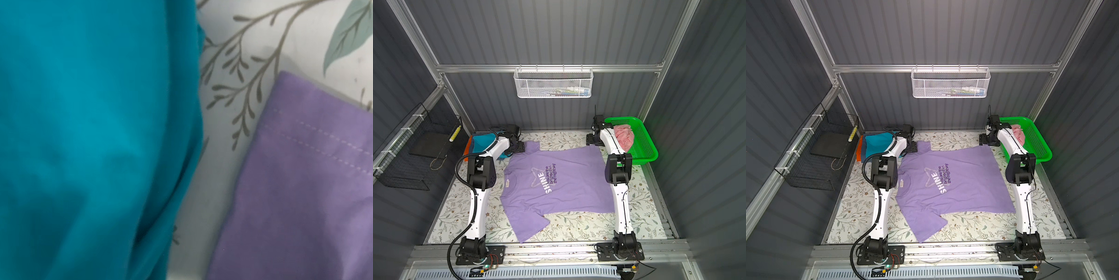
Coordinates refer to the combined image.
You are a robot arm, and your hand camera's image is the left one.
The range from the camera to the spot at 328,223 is 8.2 centimetres.
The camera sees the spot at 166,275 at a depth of 9.7 centimetres.
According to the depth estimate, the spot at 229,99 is 9.8 centimetres from the camera.
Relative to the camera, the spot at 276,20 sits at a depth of 9.6 centimetres.
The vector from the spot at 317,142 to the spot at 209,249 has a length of 6.2 centimetres.
